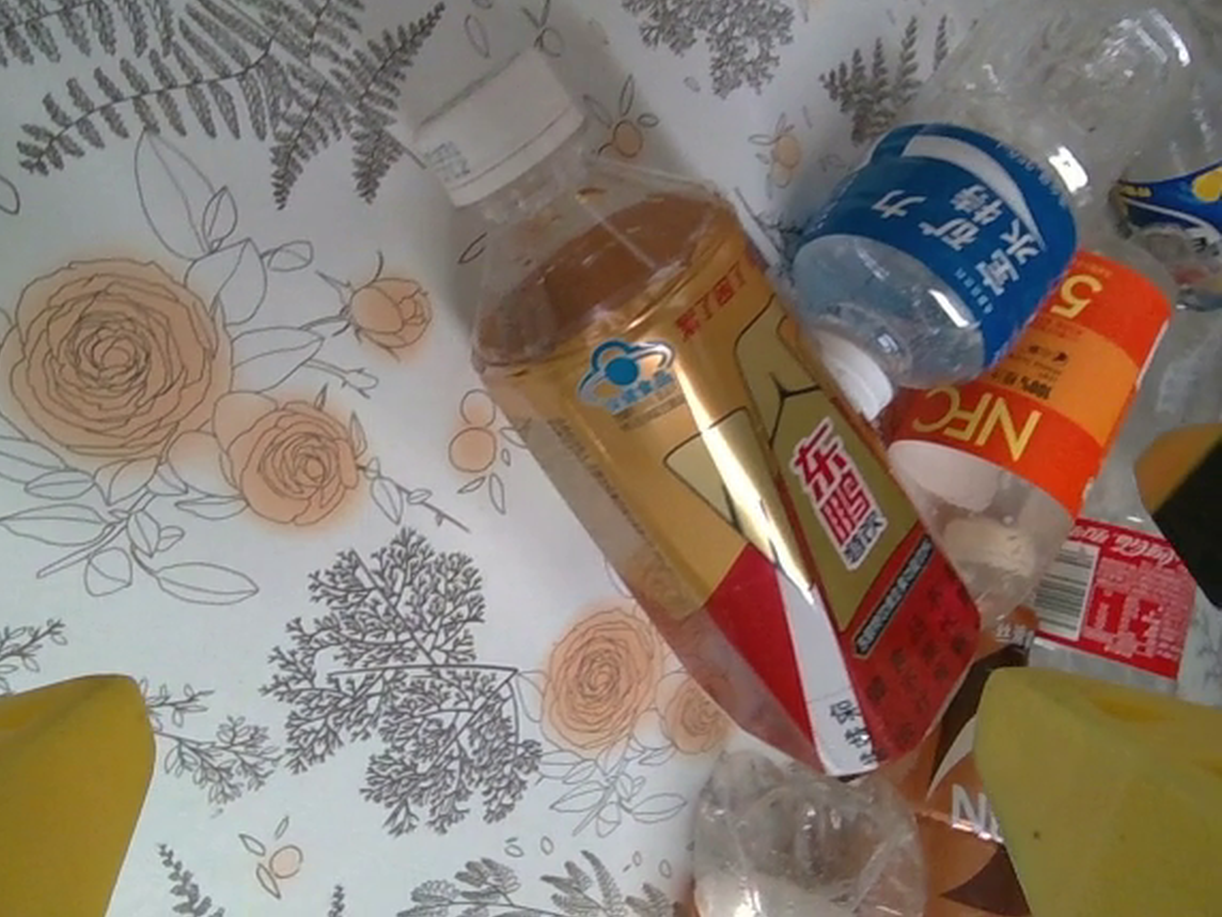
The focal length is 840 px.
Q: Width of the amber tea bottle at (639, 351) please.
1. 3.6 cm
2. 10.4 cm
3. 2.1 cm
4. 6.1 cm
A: 4.
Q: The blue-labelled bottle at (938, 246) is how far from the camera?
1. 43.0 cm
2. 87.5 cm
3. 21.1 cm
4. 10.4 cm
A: 3.
